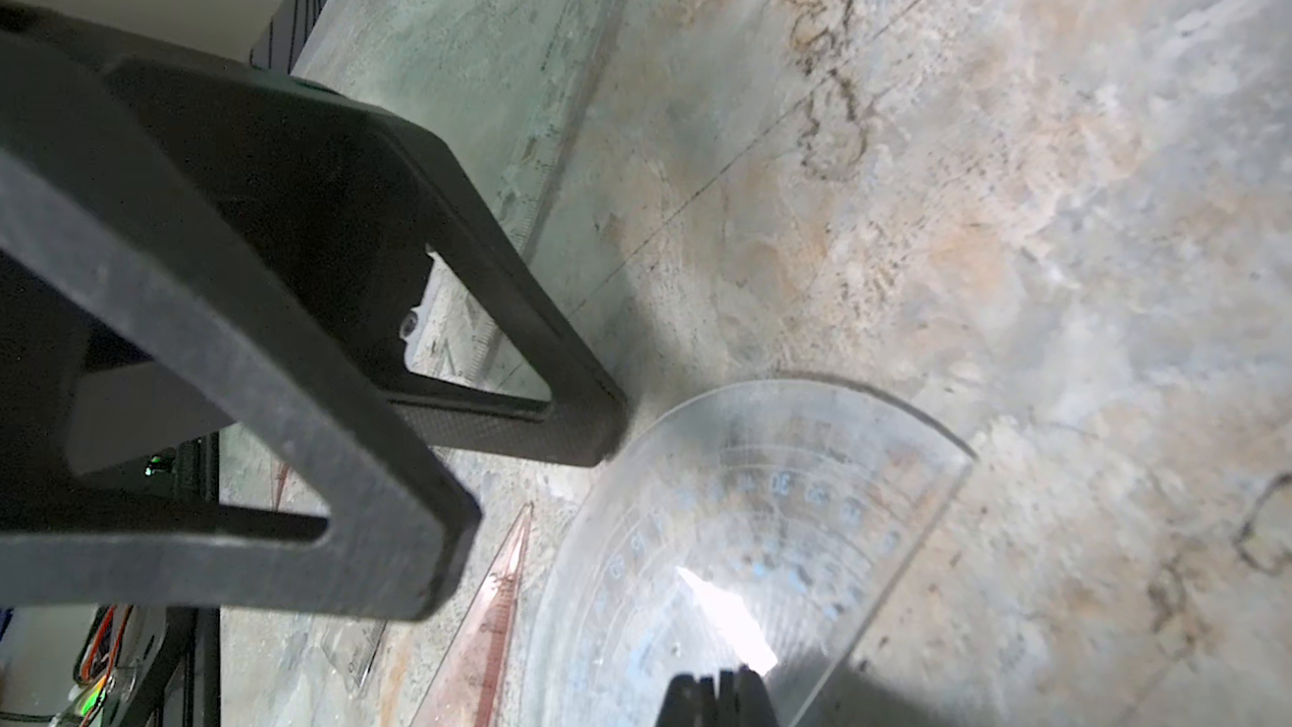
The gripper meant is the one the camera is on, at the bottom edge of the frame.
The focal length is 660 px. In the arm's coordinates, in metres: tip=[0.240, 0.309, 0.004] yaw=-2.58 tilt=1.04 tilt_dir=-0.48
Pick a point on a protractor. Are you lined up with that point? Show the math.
Protractor: at (714, 525)
Where the gripper would land if lowered straight down: (736, 702)
Offset right in the image ≈ -0.003 m
Offset up in the image ≈ 0.025 m
Image right, in the arm's axes = (cos(yaw), sin(yaw)) = (cos(-2.58), sin(-2.58)) = (-0.846, -0.533)
Image up, in the arm's axes = (-sin(yaw), cos(yaw)) = (0.533, -0.846)
Move = offset right × image right + offset up × image up = -0.003 × (-0.846, -0.533) + 0.025 × (0.533, -0.846) = (0.016, -0.020) m
Target = tip + move = (0.240, 0.309) + (0.016, -0.020) = (0.256, 0.289) m
Length of the move = √(0.016² + (-0.020)²) = 0.026 m
Lined up (within 0.02 m)? 0.026 ≥ 0.02, so no
